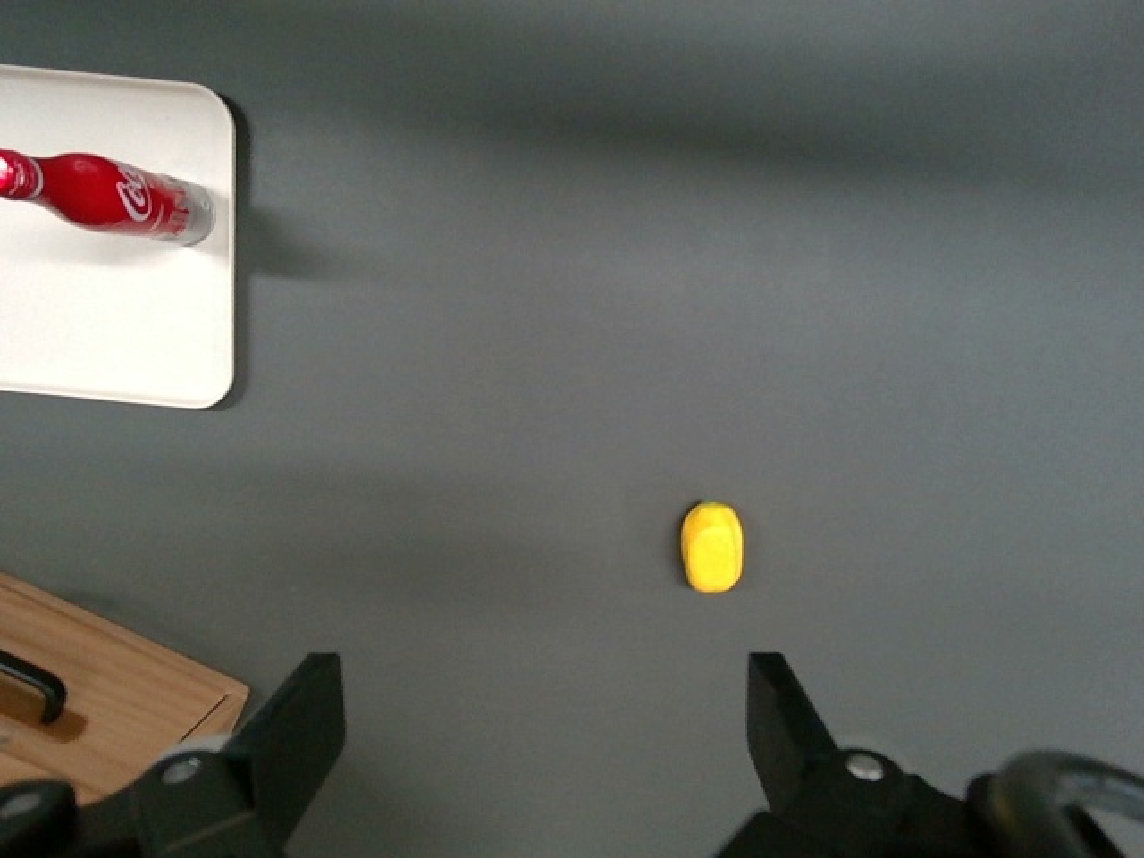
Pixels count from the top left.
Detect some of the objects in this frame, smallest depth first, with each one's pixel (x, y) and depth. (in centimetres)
red coca-cola bottle: [93, 192], 43.8 cm
wooden box: [131, 698], 56.9 cm
yellow computer mouse: [712, 547], 57.4 cm
white tray: [84, 315], 58.7 cm

